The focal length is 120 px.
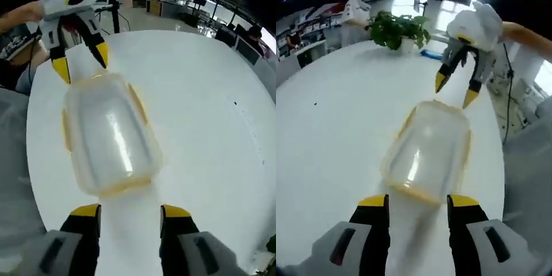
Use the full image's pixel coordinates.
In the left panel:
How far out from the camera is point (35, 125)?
8.89 inches

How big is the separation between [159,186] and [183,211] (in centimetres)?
11.4

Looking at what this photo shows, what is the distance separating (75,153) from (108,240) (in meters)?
0.181

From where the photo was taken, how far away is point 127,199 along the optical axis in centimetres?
18.6

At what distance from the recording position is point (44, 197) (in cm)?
17.2

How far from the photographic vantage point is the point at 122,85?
10.44 inches

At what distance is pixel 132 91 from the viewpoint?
0.851 feet

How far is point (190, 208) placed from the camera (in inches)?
7.16

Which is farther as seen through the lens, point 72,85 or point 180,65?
point 180,65

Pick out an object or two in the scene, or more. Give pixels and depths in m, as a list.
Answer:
- tabletop (203, 126): 0.239 m

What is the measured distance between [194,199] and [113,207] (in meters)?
0.149

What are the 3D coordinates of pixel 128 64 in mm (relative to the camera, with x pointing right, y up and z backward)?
(-23, 207, -295)

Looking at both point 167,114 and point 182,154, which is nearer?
point 182,154

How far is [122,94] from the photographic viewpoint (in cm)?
25.6

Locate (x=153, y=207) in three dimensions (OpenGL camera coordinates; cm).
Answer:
(2.9, -11.9, -18.2)

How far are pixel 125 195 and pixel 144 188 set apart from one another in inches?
1.40

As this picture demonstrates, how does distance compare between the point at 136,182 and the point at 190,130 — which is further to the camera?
the point at 190,130

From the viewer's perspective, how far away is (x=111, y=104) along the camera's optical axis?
24.6 cm
